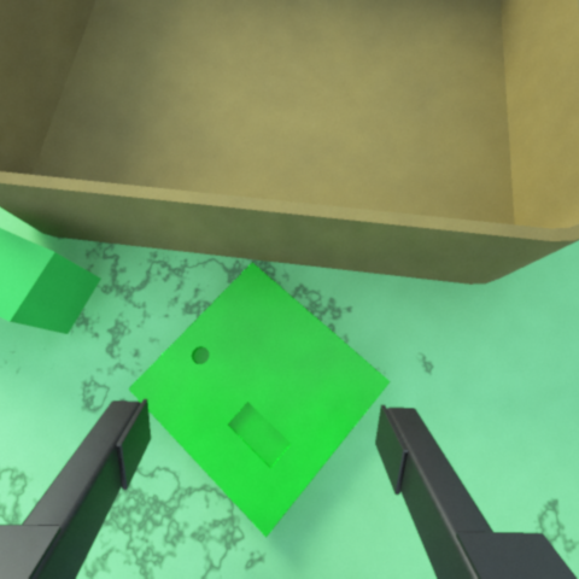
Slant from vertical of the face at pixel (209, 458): 90 deg
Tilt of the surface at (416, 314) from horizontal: 0 deg
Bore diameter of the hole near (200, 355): 0.01 m
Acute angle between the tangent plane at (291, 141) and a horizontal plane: 0 deg
